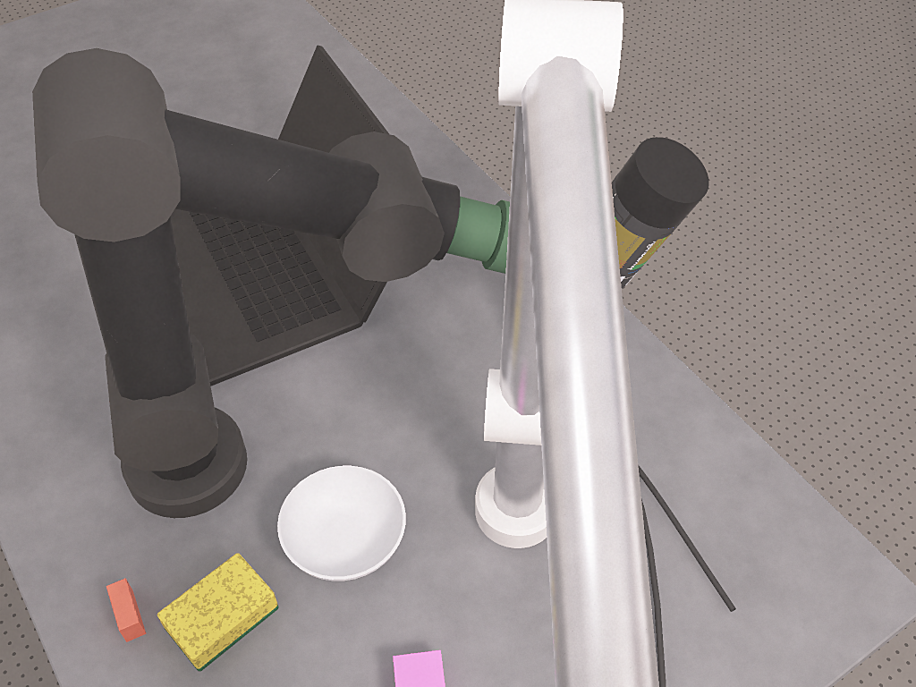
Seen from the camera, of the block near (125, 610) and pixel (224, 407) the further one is pixel (224, 407).
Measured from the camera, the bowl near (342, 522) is 104cm away.
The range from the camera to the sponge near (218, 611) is 94cm.
